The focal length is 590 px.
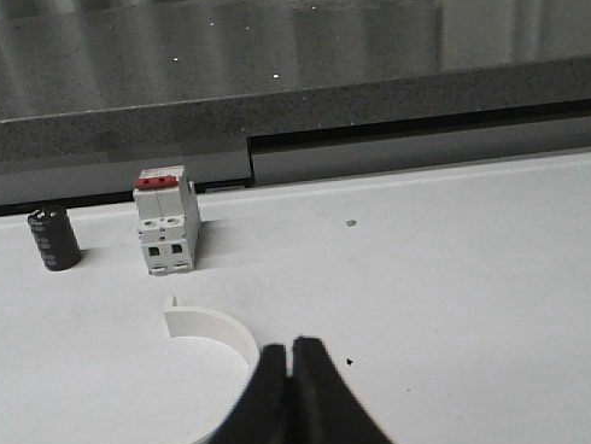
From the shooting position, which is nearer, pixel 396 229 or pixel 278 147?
pixel 396 229

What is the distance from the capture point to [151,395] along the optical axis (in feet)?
1.174

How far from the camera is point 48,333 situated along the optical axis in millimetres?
419

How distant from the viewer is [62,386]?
371 mm

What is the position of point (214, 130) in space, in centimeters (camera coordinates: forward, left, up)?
(54.3, 7.5, 8.3)

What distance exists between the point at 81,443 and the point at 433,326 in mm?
222

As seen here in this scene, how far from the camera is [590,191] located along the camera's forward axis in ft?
1.691

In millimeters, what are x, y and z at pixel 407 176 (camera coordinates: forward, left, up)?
(573, -107, 44)

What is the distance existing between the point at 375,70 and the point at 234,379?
12.71 inches

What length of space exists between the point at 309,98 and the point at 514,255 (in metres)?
0.220

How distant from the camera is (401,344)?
37.4 cm

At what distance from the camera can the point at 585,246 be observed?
446 mm

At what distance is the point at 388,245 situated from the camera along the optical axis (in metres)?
0.475

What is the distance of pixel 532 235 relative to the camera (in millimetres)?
466

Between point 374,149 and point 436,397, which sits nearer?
point 436,397

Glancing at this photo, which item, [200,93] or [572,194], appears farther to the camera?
[200,93]

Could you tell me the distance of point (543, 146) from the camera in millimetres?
589

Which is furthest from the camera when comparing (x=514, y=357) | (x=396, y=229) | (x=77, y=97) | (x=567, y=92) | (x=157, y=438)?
(x=77, y=97)

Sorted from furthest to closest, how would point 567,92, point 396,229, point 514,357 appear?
point 567,92, point 396,229, point 514,357

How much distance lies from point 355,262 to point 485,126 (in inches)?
8.68

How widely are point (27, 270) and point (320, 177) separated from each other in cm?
28.0

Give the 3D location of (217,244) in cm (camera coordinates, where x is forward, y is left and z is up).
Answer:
(50.1, 6.6, -1.9)

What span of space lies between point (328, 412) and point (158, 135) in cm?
48.7
